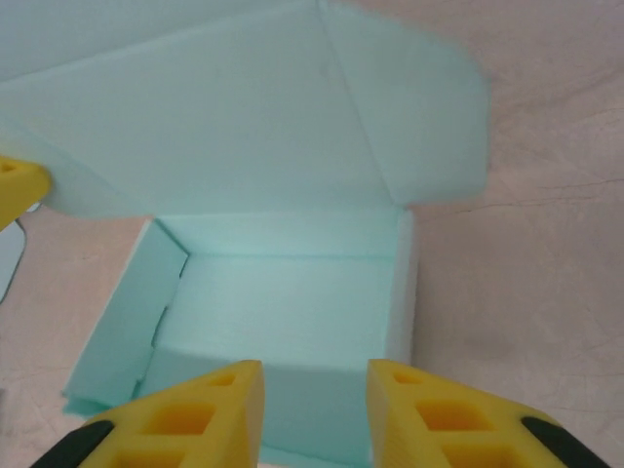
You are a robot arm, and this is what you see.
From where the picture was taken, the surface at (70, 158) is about 0.163 m away.
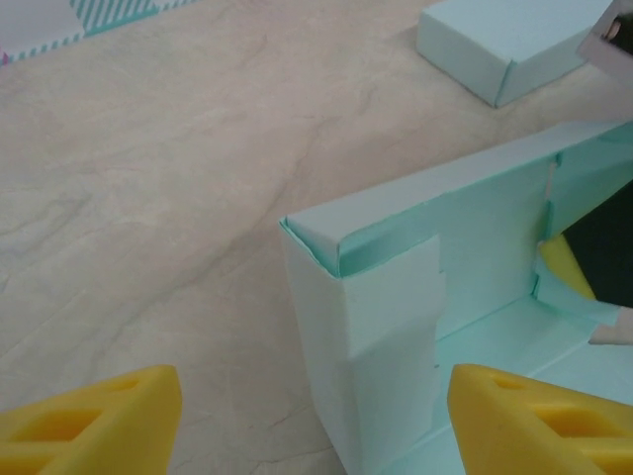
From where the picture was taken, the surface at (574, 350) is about 0.211 m away.
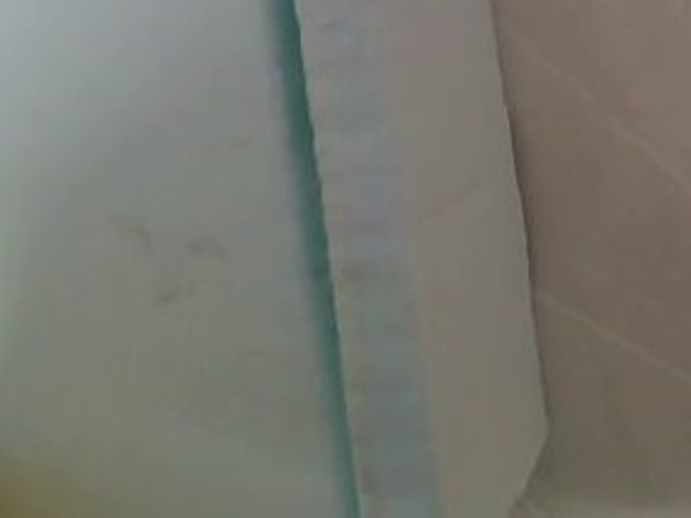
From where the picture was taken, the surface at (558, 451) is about 0.114 m away.
